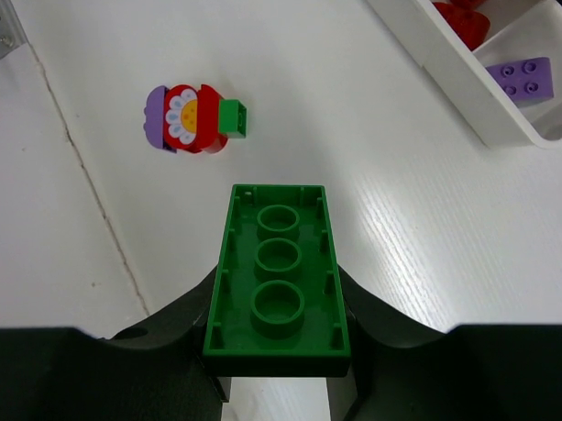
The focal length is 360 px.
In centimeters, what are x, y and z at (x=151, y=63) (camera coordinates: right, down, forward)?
(-14.1, -16.1, 39.5)

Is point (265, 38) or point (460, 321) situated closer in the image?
point (460, 321)

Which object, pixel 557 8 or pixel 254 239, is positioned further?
pixel 557 8

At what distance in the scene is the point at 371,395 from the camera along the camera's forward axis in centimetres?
6.3

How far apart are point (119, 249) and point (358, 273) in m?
0.259

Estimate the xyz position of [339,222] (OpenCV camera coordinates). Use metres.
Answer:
(0.058, 0.012, 0.356)

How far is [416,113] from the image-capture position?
343 millimetres

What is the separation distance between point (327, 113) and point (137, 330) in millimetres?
317

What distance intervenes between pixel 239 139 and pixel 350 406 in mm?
323

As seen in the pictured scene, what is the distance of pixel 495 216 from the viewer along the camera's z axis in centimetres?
33.0

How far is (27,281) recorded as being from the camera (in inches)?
16.44

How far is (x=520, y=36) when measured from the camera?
0.323 meters

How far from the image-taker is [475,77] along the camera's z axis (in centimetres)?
25.4

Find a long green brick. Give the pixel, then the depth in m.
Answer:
(278, 223), 0.120 m

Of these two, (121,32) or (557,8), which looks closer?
(557,8)

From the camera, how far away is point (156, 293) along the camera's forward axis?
39.1cm

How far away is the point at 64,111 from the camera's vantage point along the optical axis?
0.414 metres

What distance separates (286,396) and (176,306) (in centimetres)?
32.0
